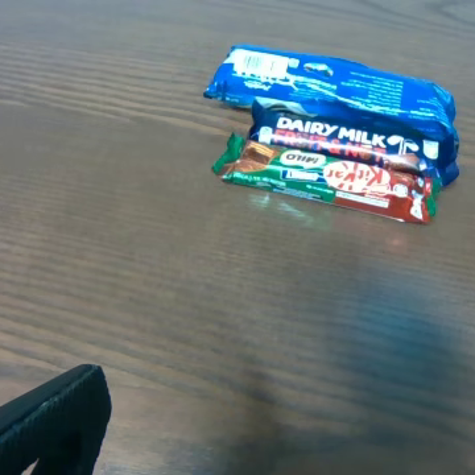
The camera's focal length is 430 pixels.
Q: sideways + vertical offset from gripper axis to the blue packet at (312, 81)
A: Move the gripper 0.7 centimeters to the right and 4.0 centimeters up.
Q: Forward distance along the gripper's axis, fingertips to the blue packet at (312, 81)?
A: 23.5 centimeters in the pointing direction.
